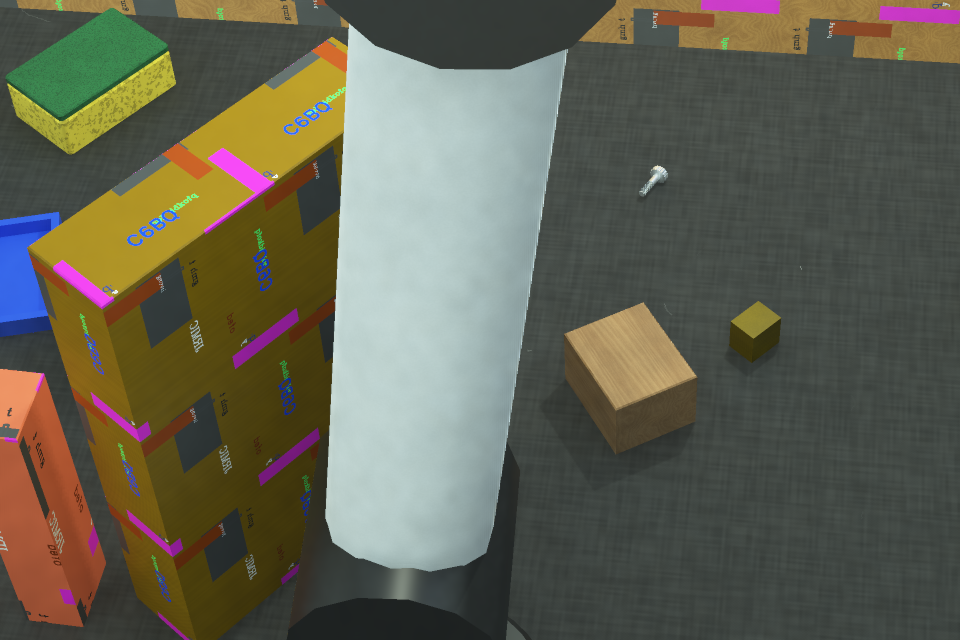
> Compute the depth of the spot at column 571, row 401 in camera coordinates.
Roughly 1.31 metres from the viewpoint.
> What depth would a depth sensor at the camera report for the block near column 755, row 331?
1.31 metres from the camera.
> depth from camera for the box near column 210, row 343
Close to 1.05 metres.
